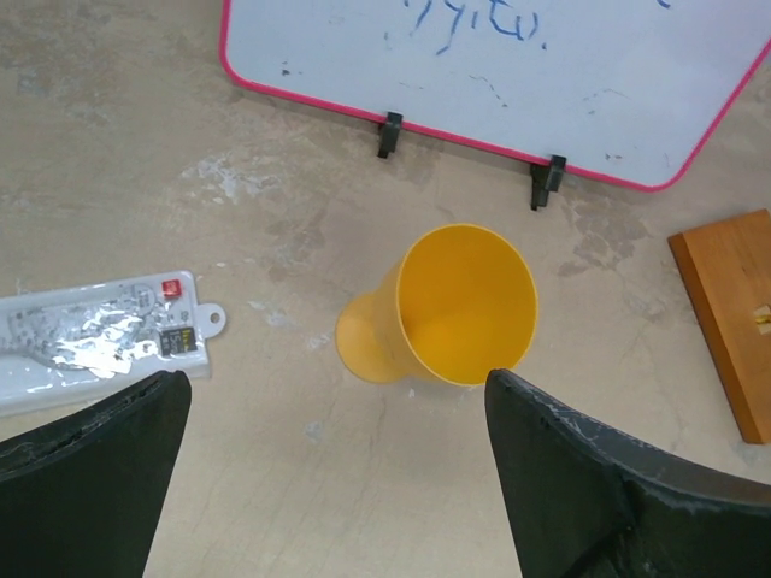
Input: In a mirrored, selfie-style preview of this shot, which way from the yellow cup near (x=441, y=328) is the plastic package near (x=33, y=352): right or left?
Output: right
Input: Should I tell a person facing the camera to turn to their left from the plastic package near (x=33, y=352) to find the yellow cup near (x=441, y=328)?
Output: yes
